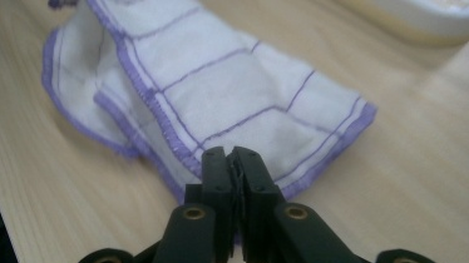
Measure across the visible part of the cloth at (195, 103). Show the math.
Real size ≈ 9.8 cm
Edge pixels: (158, 169), (237, 31)
Size in the image = √((237 − 158)² + (169 − 31)²) = 159 px
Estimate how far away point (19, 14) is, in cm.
25.5
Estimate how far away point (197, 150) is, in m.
0.12
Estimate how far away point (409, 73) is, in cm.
18.9
